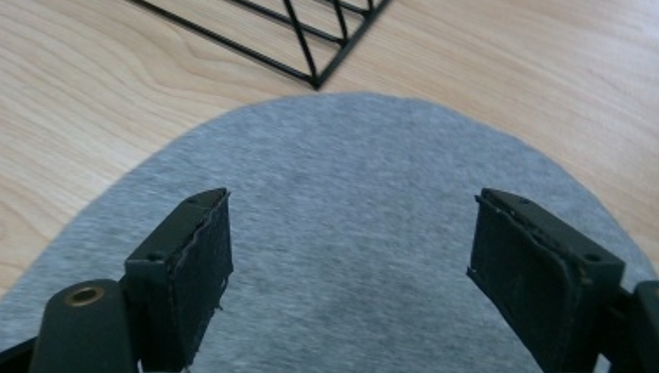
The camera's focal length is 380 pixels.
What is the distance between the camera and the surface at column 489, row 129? 178 millimeters.
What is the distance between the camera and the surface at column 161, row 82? 186 millimeters.
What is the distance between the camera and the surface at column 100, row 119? 172 millimeters.
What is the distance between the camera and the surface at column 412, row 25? 223 millimeters.
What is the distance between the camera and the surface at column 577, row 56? 221 millimeters.
